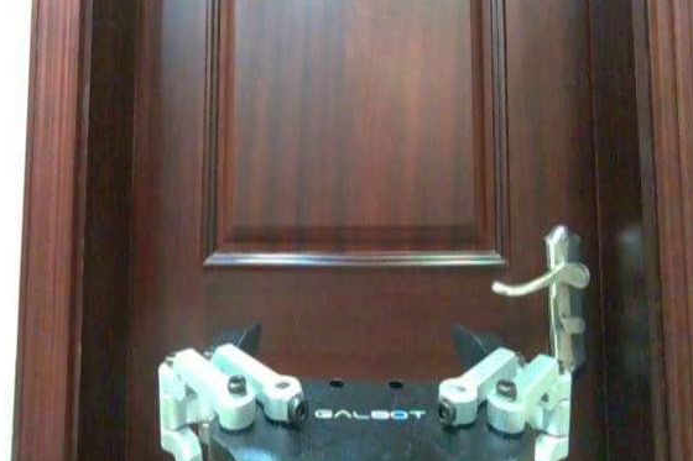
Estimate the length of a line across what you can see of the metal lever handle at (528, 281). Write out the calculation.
True size ≈ 11.4 cm
Edges: (493, 286), (589, 273)
Size in pixels = √((589 − 493)² + (286 − 273)²) = 97 px
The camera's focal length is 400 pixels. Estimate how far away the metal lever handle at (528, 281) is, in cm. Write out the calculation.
Distance from the camera = focal length × true size / size in pixels = 400 × 11.4 / 97 = 47.0 cm
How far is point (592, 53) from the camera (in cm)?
54.4
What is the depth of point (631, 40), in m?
0.471
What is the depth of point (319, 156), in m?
0.595
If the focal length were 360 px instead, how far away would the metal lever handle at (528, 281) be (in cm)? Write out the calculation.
Distance from the camera = focal length × true size / size in pixels = 360 × 11.4 / 97 = 42.3 cm
